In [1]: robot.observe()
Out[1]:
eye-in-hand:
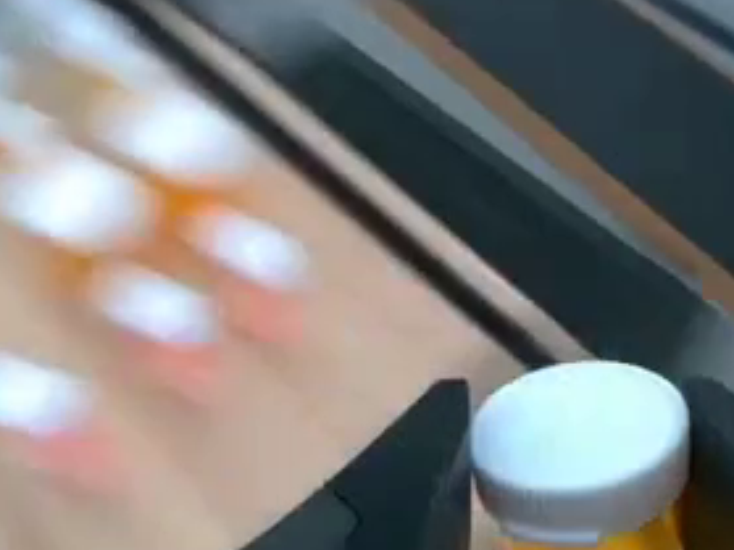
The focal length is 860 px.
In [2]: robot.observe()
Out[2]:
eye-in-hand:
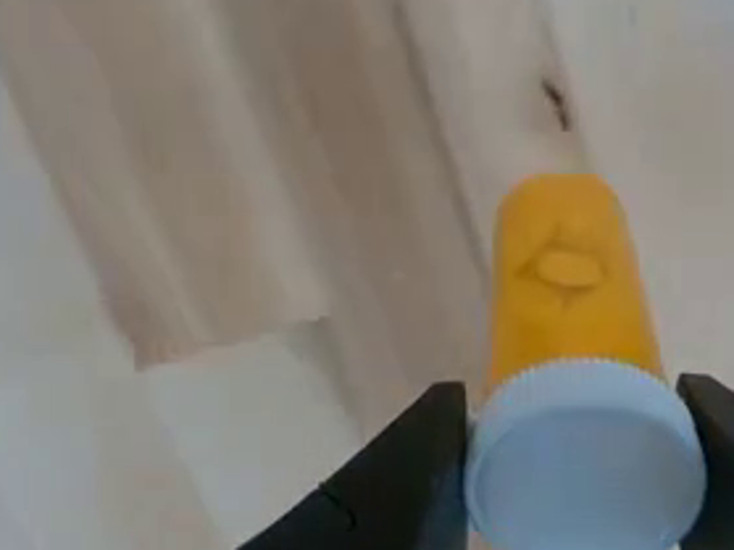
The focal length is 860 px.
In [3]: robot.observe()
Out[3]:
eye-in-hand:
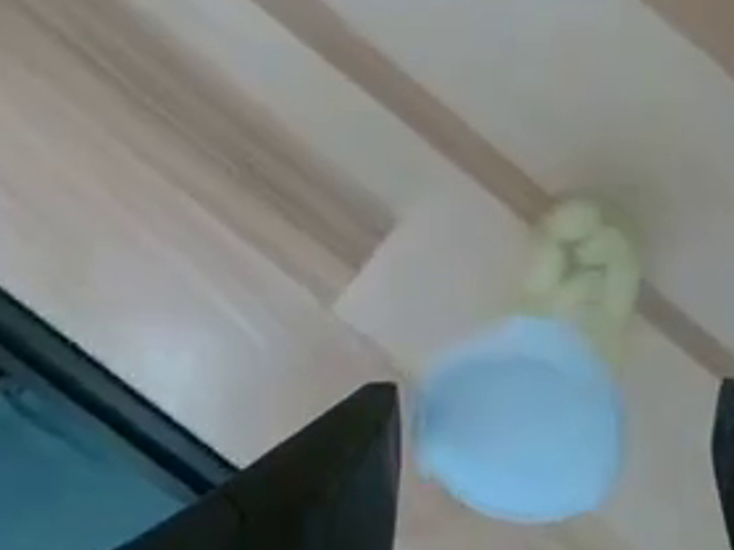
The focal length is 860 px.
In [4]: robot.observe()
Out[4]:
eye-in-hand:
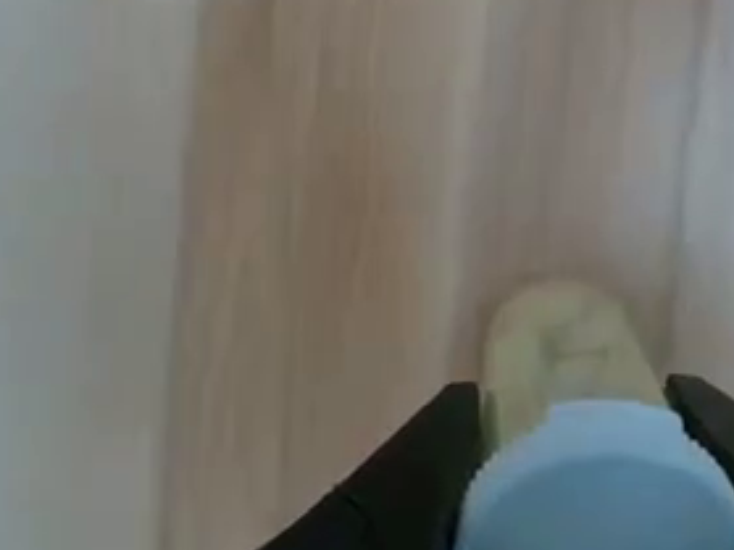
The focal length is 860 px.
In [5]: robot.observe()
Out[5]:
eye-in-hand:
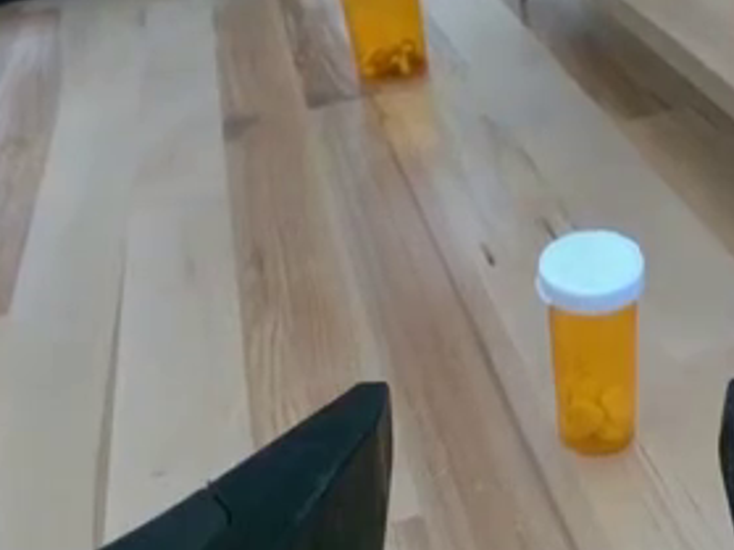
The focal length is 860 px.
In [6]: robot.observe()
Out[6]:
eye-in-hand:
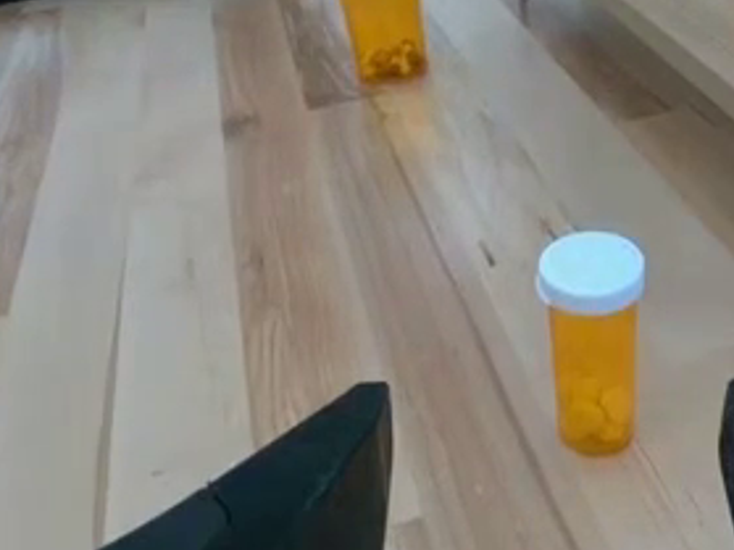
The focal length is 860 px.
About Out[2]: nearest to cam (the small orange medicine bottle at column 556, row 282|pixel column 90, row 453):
small orange medicine bottle at column 556, row 282
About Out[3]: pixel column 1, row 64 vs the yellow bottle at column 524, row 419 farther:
pixel column 1, row 64
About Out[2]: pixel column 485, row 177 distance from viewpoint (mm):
177
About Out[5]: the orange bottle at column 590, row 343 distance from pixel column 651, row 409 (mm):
49
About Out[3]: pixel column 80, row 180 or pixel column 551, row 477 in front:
pixel column 551, row 477
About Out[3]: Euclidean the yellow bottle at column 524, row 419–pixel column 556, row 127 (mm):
65
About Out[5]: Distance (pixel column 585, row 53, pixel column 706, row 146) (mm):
113
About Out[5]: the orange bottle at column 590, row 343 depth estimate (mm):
214
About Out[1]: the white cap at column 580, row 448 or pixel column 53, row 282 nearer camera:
white cap at column 580, row 448
